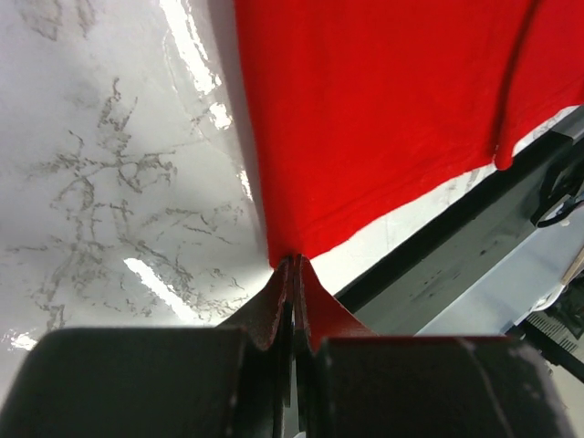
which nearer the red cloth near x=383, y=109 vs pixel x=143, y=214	Pixel x=143, y=214.
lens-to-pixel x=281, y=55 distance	0.100 m.
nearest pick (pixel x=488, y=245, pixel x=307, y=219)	Pixel x=307, y=219.
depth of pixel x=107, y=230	0.101 m.
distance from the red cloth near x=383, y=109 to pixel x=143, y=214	0.094 m.
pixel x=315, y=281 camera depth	0.116 m.
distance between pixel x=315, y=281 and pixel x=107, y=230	0.064 m.
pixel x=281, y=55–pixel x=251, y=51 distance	0.010 m.
